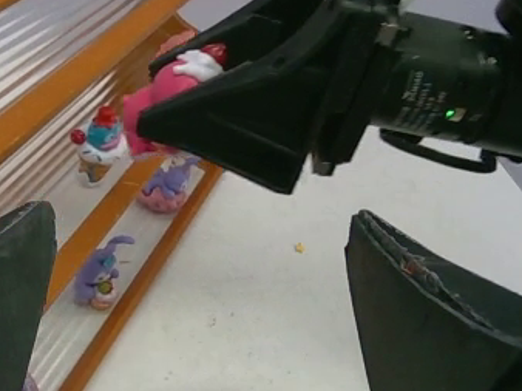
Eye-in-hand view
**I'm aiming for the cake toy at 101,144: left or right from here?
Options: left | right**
left

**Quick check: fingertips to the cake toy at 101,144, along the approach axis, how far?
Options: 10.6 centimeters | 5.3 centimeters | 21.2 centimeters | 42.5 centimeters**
21.2 centimeters

